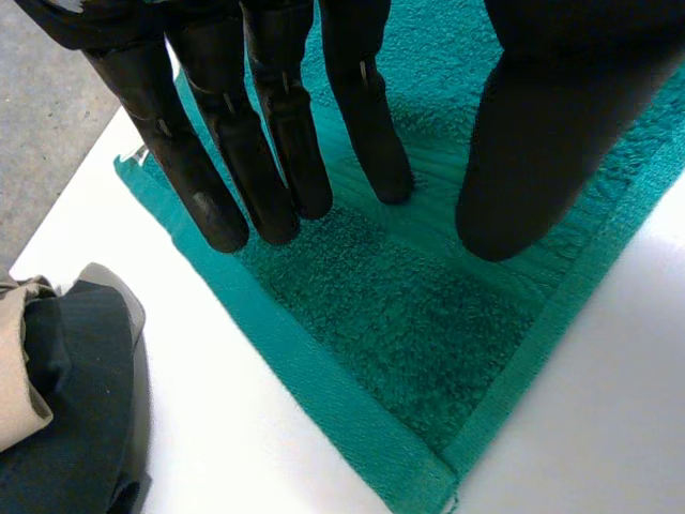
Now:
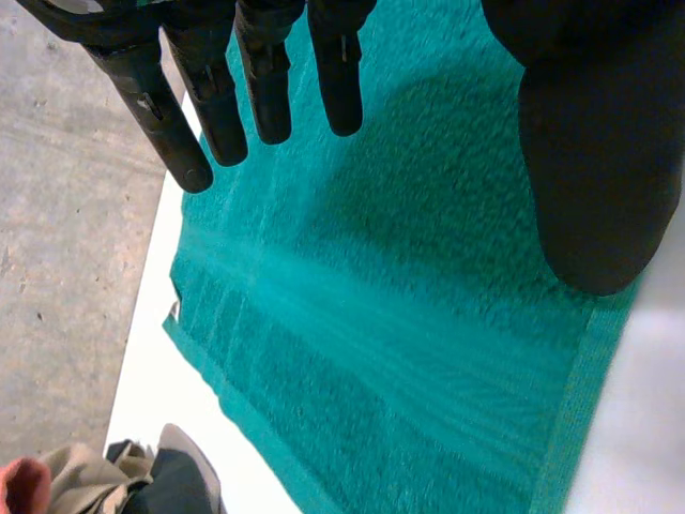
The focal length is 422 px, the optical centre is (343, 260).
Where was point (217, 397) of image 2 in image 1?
[172, 235]
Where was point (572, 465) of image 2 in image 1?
[593, 279]
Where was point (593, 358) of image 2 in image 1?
[644, 188]
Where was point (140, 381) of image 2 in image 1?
[66, 229]
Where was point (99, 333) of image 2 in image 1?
[31, 172]
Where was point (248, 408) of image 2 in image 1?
[208, 243]
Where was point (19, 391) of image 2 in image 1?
out of view
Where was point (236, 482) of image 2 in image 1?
[166, 315]
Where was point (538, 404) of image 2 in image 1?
[572, 226]
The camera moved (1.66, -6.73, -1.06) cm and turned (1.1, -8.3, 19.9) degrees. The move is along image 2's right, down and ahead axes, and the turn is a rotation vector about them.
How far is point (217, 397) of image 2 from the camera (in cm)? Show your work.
In image 1: (172, 235)
Lens distortion: small
Without the rotation = (172, 235) rotated by (-1.1, 8.3, -19.9) degrees = (241, 291)
Disparity in y = 291 - 397 = -106 px
Pixels from centre = 291 - 260 = 31 px
Depth = (focal length · move down - pixels from centre · move ahead) / disparity = (422 · (-6.73) - 31 · (-1.06)) / (-106) = (-2840.06 - (-32.86)) / (-106) = -2807.2 / (-106) = 26.5 cm
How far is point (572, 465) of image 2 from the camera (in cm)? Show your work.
In image 1: (593, 279)
Lens distortion: small
Without the rotation = (593, 279) rotated by (-1.1, 8.3, -19.9) degrees = (674, 183)
Disparity in y = 183 - 465 = -282 px
Pixels from centre = 183 - 260 = -77 px
Depth = (focal length · move down - pixels from centre · move ahead) / disparity = (422 · (-6.73) - (-77) · (-1.06)) / (-282) = (-2840.06 - 81.62) / (-282) = -2921.68 / (-282) = 10.4 cm
